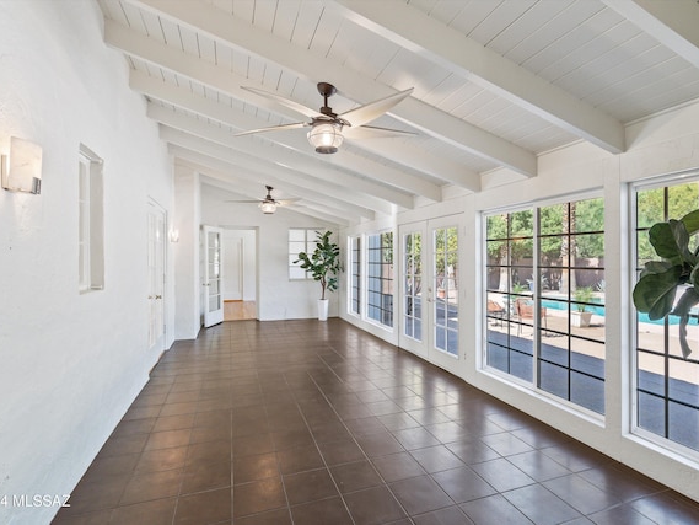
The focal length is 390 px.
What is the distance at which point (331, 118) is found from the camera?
273cm

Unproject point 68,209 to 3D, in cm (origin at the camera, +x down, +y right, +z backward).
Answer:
(-33, -173, -241)

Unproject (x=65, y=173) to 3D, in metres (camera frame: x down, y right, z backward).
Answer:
(-0.54, -1.73, -2.39)

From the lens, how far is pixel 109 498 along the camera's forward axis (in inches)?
95.6

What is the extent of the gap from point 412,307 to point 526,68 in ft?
13.6

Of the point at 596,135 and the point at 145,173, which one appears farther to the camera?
the point at 145,173

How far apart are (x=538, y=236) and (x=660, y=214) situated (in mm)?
1089

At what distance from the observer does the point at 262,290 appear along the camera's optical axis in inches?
369

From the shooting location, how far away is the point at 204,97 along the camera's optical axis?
420 cm

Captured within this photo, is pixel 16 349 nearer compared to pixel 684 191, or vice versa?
pixel 16 349

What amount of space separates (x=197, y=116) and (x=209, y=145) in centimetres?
95

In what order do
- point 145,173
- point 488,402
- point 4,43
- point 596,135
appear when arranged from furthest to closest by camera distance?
point 145,173 > point 488,402 > point 596,135 > point 4,43

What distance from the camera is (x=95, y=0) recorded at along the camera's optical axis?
290 centimetres

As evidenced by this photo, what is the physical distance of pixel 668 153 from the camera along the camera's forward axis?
2458 mm

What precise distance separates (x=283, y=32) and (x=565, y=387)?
377cm

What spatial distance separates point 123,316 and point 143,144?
7.13 ft

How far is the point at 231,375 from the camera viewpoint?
496cm

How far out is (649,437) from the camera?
267cm

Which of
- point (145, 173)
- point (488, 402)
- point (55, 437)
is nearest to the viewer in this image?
point (55, 437)

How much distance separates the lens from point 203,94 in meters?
4.16

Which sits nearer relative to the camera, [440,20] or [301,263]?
[440,20]

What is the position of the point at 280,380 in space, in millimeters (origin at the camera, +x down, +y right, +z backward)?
(1445, -840, -4746)

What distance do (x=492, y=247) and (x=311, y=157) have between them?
2750 millimetres
